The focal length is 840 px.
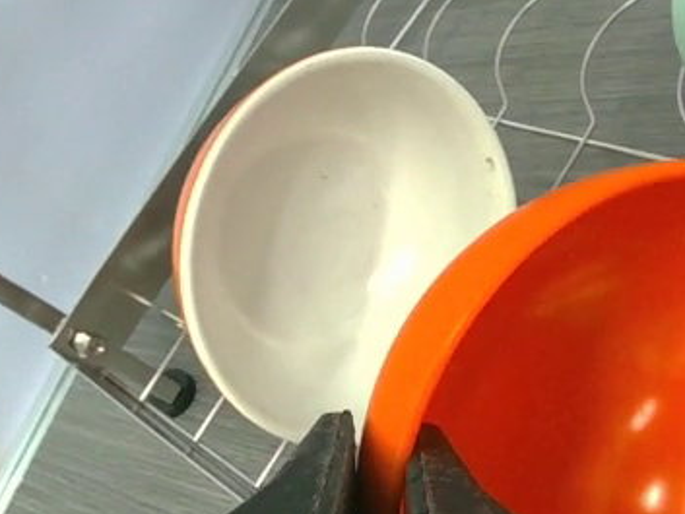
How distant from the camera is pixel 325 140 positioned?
0.881ft

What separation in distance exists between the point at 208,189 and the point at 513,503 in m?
0.111

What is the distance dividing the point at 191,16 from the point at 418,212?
362 millimetres

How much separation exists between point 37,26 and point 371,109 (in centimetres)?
31.9

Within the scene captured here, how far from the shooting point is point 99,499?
1.266ft

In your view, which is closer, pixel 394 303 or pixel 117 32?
pixel 394 303

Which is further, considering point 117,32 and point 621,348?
point 117,32

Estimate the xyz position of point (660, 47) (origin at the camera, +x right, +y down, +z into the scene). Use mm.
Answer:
(135, -88, 356)

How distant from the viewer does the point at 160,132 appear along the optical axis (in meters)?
0.581

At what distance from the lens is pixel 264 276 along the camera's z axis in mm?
273

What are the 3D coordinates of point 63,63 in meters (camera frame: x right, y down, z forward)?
(-0.166, -0.115, 0.524)

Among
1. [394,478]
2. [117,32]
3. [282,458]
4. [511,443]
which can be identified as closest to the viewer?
[394,478]

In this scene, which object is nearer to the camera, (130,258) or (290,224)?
(290,224)

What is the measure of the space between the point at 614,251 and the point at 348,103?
0.122 metres

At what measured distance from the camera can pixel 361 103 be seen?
0.260 metres

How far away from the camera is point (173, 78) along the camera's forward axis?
0.588 metres

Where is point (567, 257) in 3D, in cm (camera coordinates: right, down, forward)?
(4.2, 0.0, 15.3)

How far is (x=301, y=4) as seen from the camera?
37.3cm

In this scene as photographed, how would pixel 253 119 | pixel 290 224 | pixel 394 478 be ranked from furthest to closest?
pixel 290 224, pixel 253 119, pixel 394 478

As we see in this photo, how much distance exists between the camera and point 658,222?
0.148 m

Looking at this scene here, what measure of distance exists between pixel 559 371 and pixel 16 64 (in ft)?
1.401

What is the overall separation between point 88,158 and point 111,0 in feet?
0.325

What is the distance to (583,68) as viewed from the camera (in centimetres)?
37.0
